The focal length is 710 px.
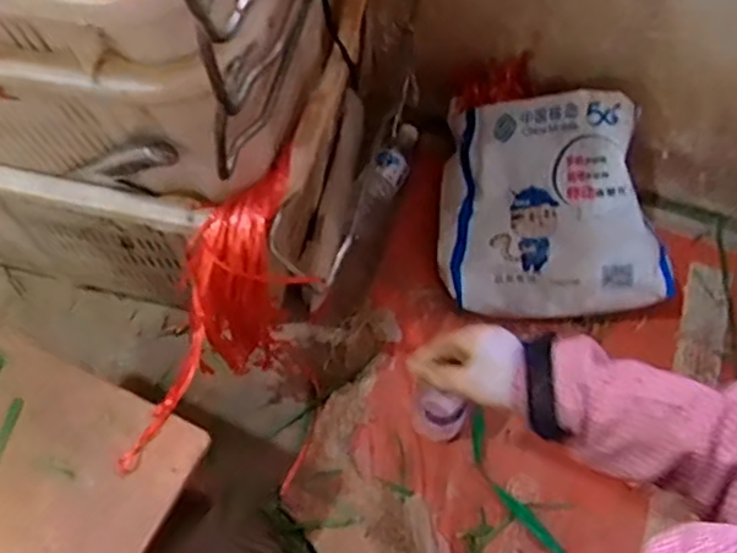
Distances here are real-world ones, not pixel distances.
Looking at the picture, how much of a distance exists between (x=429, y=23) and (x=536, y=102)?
0.664 ft

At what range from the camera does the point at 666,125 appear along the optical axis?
3.224 ft

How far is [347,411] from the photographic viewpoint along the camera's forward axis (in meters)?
0.897

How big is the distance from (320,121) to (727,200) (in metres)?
0.645

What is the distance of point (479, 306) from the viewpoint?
0.947m

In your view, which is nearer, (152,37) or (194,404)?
(152,37)

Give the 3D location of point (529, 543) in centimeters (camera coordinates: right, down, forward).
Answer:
(19.2, 31.9, 84.2)

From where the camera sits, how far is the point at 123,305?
3.165ft

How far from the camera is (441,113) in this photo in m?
1.029

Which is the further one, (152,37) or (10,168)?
(10,168)

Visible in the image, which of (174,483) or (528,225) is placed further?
(528,225)

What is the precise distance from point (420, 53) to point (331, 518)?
63.9 cm

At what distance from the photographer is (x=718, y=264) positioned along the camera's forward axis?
1024 millimetres

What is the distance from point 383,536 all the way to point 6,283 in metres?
0.602

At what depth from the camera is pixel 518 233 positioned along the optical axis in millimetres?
910

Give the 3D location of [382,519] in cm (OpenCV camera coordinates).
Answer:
(1.7, 29.1, 84.5)

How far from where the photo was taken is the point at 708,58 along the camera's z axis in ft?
2.774

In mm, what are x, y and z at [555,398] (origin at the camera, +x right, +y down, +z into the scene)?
(130, 85, 491)

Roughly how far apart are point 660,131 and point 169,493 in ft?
2.631

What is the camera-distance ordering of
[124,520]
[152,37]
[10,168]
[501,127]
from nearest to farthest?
[152,37], [124,520], [10,168], [501,127]

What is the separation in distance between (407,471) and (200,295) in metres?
0.384

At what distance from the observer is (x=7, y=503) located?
1.932 feet

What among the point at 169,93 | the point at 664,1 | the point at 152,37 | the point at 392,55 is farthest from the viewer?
the point at 392,55
